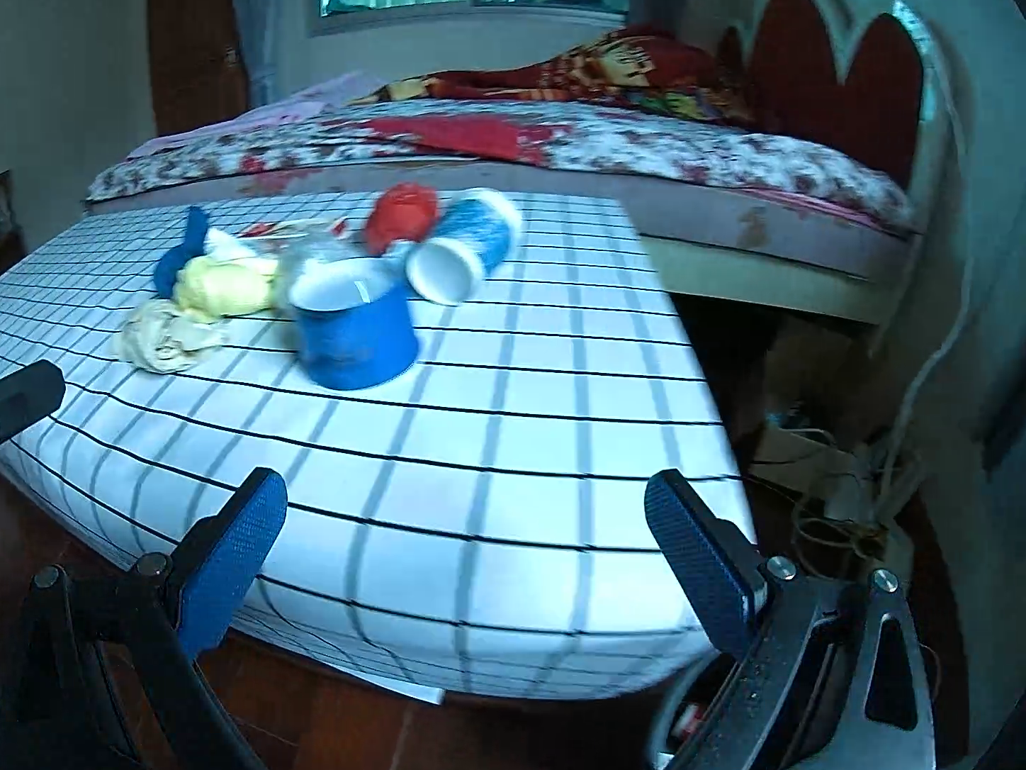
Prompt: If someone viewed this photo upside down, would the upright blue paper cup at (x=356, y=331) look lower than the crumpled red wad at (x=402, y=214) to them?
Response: no

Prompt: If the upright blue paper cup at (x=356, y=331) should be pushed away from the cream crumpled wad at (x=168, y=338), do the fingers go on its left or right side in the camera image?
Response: left

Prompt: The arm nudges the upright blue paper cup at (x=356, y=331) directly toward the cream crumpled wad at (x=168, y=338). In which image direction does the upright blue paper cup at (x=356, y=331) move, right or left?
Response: left

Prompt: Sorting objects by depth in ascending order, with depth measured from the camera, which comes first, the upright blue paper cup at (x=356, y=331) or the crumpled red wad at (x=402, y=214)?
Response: the upright blue paper cup

